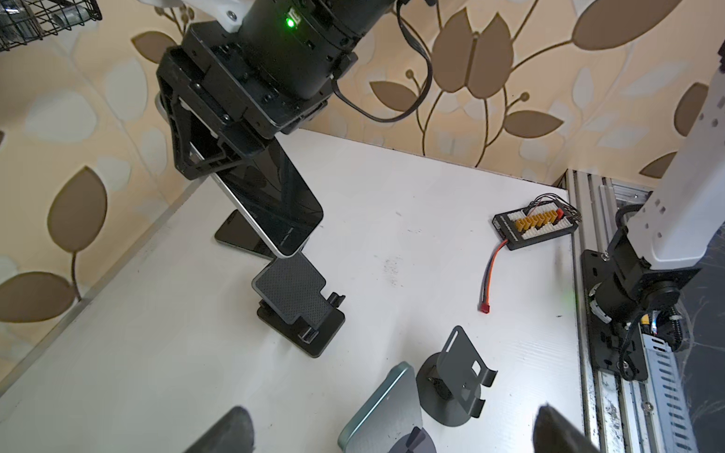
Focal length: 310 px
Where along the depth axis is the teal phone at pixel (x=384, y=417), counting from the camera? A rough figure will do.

23cm.

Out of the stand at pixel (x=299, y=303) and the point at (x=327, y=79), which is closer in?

The nearer one is the point at (x=327, y=79).

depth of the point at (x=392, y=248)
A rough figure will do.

About 53cm.

